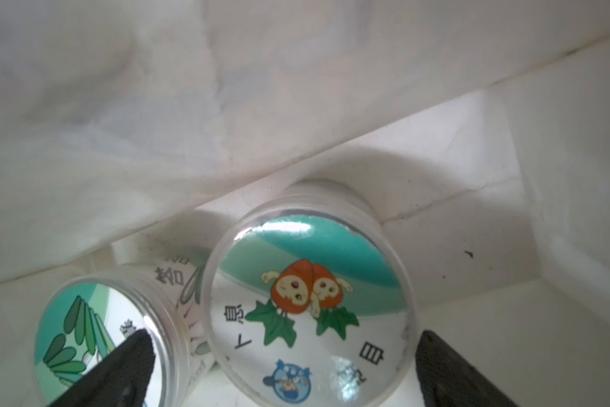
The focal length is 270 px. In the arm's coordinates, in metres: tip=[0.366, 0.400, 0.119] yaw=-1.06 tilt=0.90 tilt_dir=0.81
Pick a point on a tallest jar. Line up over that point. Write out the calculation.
Tallest jar: at (311, 314)
Spot straight below the gripper: (297, 347)
Error right in the picture ≈ 0.007 m
Error up in the picture ≈ 0.012 m
Picture right, in the arm's axes = (cos(yaw), sin(yaw)) = (cos(-1.06), sin(-1.06)) = (0.489, -0.872)
Picture up, in the arm's axes = (-sin(yaw), cos(yaw)) = (0.872, 0.489)
Move = error right × picture right + error up × picture up = 0.007 × (0.489, -0.872) + 0.012 × (0.872, 0.489) = (0.014, 0.000) m
New position = tip + move = (0.366, 0.400) + (0.014, 0.000) = (0.380, 0.400) m
Length of the move = √(0.014² + 0.000²) = 0.014 m
Lined up before moving (within 0.02 m)? 0.014 < 0.02, so yes
